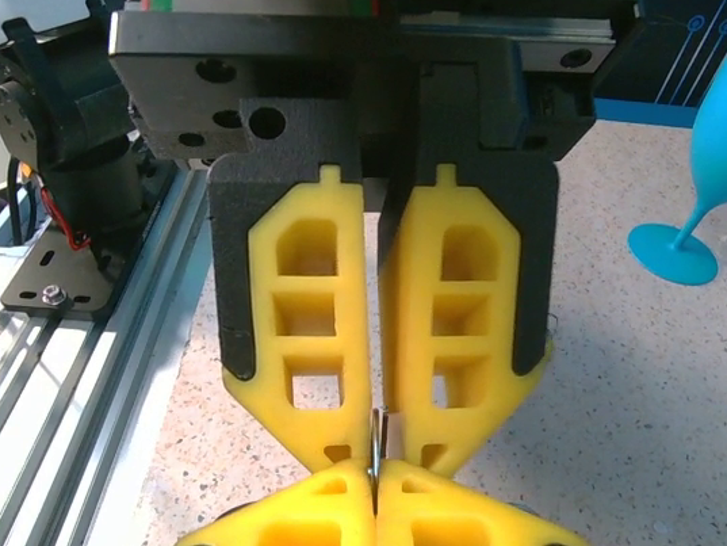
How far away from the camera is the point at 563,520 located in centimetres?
28.0

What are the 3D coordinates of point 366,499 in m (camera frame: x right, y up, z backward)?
(0.000, -0.032, -0.074)

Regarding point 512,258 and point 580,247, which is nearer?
point 512,258

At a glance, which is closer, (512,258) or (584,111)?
(512,258)

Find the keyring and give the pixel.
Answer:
(374, 446)

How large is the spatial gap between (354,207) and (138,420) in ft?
0.88

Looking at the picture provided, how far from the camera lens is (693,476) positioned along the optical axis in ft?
1.00

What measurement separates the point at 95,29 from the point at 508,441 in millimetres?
342

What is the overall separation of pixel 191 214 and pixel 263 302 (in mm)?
375

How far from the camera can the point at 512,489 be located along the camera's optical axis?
0.29m

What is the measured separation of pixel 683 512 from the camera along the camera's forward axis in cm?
28.8

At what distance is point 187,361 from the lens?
33.1 centimetres

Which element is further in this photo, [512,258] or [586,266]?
[586,266]

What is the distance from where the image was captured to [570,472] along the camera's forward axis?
300mm

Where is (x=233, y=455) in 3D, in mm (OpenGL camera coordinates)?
(-72, -101, -290)

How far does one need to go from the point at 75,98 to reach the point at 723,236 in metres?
0.52

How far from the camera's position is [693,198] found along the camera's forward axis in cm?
51.0

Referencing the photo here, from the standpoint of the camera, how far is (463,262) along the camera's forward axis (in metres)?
0.10
